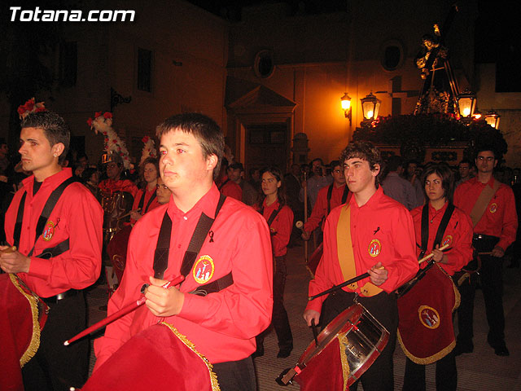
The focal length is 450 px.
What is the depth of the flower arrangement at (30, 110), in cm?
412.9
